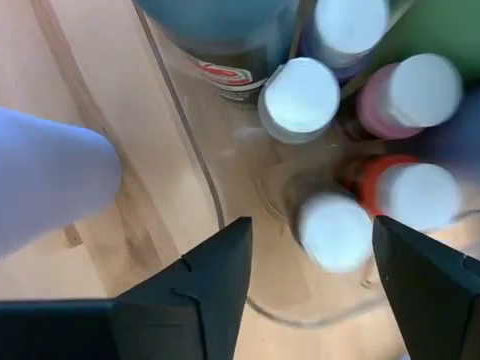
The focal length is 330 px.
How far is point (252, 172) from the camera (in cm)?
22.3
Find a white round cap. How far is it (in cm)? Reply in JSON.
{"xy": [423, 89], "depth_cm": 12.2}
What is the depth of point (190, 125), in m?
0.22
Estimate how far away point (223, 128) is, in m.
0.22
